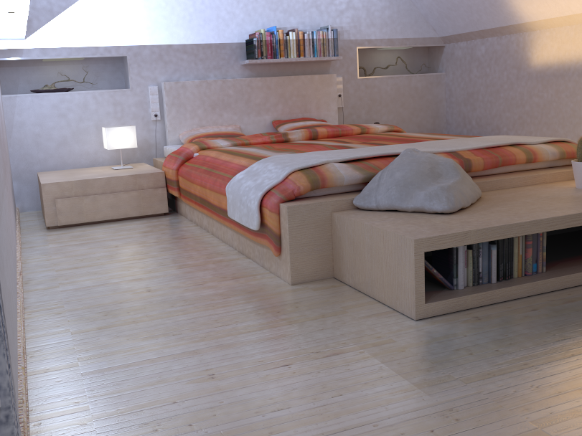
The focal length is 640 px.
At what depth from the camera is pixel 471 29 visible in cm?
600

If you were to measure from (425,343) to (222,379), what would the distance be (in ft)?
2.26

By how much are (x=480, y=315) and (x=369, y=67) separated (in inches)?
181

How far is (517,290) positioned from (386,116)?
408 centimetres

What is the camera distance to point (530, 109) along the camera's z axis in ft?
18.3

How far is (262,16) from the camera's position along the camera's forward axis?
5.70 m

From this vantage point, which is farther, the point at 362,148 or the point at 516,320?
the point at 362,148

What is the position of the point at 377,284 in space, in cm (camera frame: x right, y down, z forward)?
(34, 26, 256)

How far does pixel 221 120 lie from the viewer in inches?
220

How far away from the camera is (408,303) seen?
2362 millimetres

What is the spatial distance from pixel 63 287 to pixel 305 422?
5.65 feet

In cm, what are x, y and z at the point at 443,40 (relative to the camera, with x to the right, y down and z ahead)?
(154, -180, 649)

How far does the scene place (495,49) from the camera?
5871 millimetres

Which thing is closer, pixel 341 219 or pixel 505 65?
pixel 341 219

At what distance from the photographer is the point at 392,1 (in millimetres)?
6206

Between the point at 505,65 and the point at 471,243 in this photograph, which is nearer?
the point at 471,243

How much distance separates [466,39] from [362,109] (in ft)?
3.92

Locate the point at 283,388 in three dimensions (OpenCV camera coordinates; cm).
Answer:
(-2, 49, 185)

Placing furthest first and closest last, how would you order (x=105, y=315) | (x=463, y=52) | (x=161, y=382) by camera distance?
(x=463, y=52) > (x=105, y=315) > (x=161, y=382)

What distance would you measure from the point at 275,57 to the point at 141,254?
2.72 metres

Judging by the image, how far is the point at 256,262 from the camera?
3.23m

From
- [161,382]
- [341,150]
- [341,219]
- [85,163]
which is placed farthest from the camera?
[85,163]

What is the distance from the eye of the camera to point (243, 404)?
5.79ft
